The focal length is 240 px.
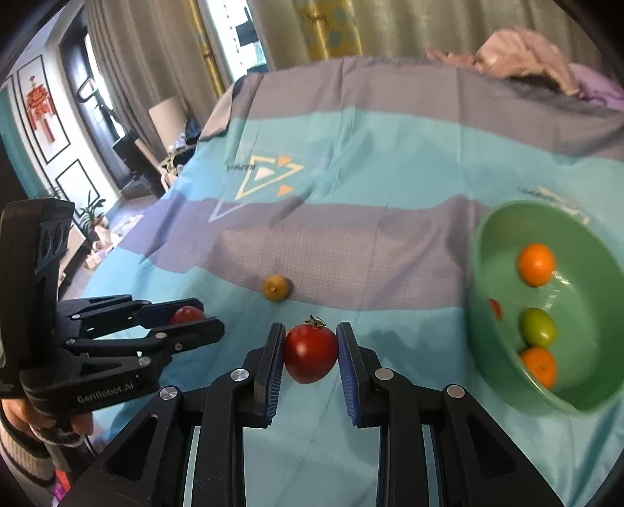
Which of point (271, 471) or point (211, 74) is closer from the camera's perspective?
point (271, 471)

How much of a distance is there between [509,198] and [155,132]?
1.61m

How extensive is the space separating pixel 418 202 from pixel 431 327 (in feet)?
0.63

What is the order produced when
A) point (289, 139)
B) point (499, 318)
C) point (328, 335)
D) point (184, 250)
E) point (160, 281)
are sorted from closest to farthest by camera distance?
point (328, 335) < point (499, 318) < point (160, 281) < point (184, 250) < point (289, 139)

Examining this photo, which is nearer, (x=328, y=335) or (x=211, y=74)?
(x=328, y=335)

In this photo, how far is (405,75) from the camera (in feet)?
1.11

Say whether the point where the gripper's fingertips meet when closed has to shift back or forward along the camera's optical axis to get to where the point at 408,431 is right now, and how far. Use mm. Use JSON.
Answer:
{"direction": "back", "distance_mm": 80}

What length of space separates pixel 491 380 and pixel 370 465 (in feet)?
0.34

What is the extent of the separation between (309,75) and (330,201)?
345 mm

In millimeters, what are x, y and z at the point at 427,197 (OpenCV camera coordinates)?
(163, -98, 298)

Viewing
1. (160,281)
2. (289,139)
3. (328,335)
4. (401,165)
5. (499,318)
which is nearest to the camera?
(328,335)

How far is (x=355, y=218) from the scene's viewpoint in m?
0.27

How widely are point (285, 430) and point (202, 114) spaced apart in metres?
1.31

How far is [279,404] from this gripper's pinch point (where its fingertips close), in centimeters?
8.9

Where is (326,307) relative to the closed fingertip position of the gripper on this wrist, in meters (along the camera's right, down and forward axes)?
(0.013, 0.002, 0.096)

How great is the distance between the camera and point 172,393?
0.06m

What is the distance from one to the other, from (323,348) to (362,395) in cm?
4.0

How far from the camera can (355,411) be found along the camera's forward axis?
0.07 m

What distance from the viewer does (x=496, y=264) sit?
0.627ft

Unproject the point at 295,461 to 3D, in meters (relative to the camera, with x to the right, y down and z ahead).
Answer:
(-0.012, 0.141, 0.132)

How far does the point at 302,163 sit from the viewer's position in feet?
1.39

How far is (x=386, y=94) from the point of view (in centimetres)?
36.4

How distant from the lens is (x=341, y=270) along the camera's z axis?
237mm

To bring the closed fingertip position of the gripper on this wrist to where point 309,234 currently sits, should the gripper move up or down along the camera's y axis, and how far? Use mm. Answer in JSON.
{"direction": "up", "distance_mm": 72}

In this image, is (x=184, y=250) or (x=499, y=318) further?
(x=184, y=250)

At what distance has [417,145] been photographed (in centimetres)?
35.9

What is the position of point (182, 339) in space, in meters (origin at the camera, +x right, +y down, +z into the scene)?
(-0.078, 0.044, 0.127)
